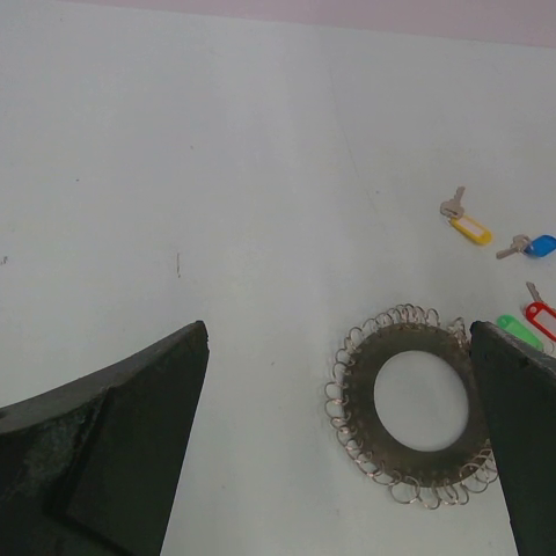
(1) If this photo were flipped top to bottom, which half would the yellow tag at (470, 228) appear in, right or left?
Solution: Right.
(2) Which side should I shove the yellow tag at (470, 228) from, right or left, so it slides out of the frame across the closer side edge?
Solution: Left.
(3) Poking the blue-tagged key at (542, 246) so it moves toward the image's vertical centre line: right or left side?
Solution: Right.
